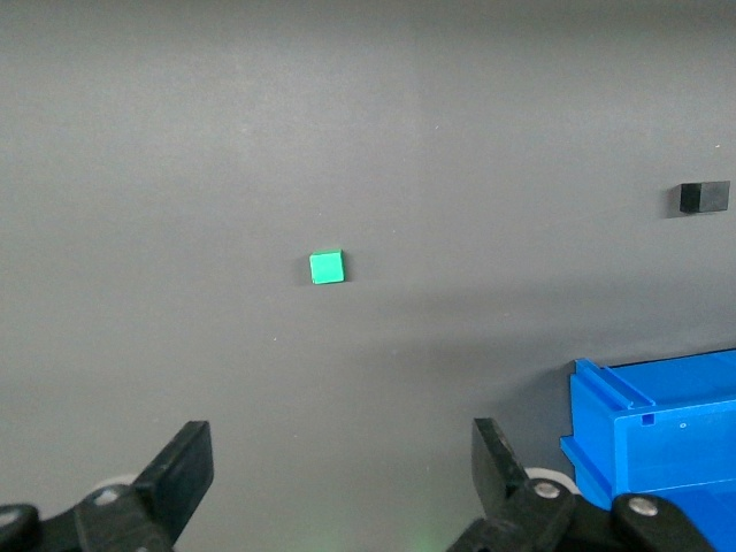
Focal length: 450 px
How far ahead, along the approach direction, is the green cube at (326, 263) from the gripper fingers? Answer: Close to 396 mm.
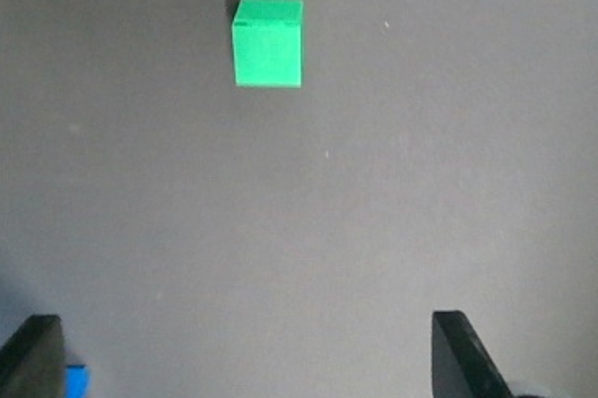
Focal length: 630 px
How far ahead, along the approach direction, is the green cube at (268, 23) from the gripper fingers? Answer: Close to 166 mm.
